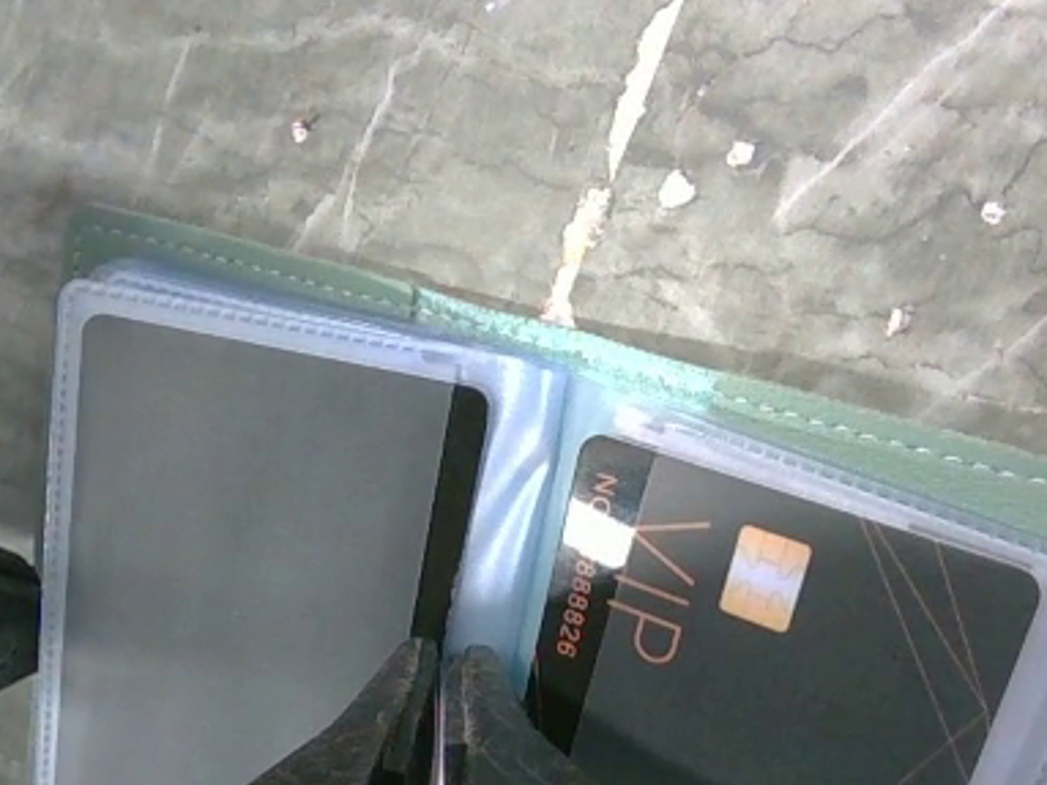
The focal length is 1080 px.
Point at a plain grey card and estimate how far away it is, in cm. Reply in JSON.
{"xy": [255, 482], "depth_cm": 14.8}
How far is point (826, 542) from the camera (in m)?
0.12
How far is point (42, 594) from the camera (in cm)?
16.2
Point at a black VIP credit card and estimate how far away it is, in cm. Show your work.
Position in the image: (753, 641)
Endpoints: (547, 596), (989, 733)
Apparent size = √((989 - 547)² + (733 - 596)²) = 463 px
Physical size ≈ 5.4 cm
Depth = focal length · physical size / apparent size = 1080 · 5.4 / 463 = 12.6 cm
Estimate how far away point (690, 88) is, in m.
0.13
